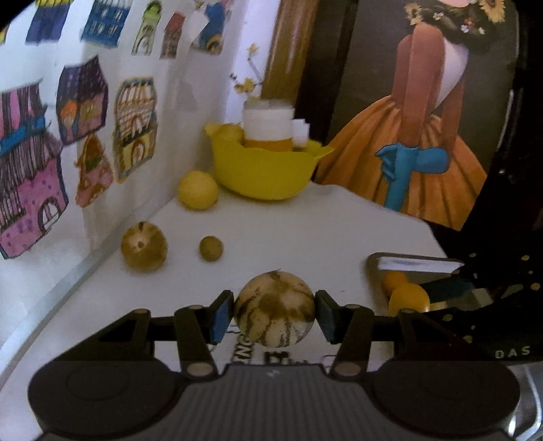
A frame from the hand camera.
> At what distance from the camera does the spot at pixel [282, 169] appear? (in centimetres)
35.7 centimetres
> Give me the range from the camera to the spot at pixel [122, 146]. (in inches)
8.0 inches
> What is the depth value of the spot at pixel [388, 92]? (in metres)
0.590 metres
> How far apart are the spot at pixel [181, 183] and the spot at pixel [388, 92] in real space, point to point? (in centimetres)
62.9 centimetres
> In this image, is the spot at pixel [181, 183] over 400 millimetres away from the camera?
nope
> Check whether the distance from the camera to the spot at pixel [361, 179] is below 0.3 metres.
nope
